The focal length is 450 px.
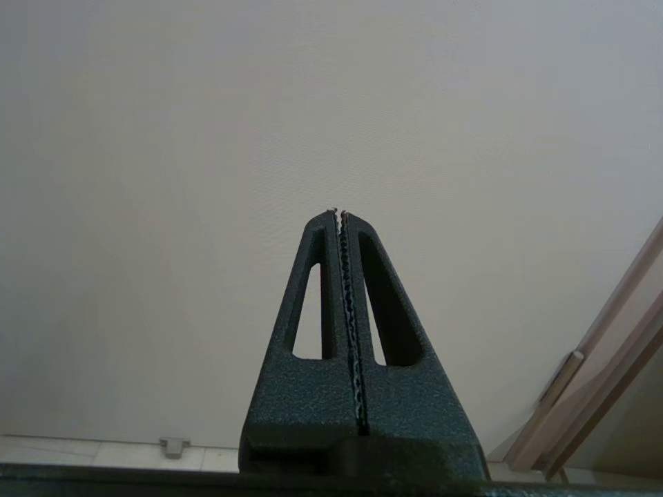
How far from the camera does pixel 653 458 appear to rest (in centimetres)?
79.1

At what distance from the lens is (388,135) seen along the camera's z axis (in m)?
0.46

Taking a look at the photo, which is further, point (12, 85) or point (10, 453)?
point (10, 453)

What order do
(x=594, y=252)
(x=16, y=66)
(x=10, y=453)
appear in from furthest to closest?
1. (x=10, y=453)
2. (x=594, y=252)
3. (x=16, y=66)

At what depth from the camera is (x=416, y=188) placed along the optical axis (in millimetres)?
492

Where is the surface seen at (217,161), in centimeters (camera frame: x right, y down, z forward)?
(-12.5, -9.5, 47.1)

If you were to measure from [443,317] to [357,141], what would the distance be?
0.919 ft

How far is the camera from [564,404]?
0.70 meters

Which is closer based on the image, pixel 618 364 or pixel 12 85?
pixel 12 85

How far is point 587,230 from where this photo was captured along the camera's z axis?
20.46 inches

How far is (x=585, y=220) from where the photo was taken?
512 millimetres

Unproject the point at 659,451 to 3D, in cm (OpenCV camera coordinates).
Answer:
(54.6, 34.1, 77.2)

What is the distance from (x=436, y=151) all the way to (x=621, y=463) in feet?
2.35

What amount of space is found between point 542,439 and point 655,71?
59.9cm

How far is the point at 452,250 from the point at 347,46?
0.27 metres

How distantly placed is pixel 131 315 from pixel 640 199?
64.6 centimetres

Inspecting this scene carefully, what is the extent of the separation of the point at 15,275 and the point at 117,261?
156mm

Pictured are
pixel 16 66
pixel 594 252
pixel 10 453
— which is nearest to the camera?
pixel 16 66

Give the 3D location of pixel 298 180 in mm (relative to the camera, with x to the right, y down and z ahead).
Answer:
(-37, -75, 486)

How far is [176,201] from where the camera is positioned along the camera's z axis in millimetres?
499

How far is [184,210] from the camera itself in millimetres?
506

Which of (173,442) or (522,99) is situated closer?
(522,99)

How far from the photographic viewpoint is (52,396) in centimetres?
72.7
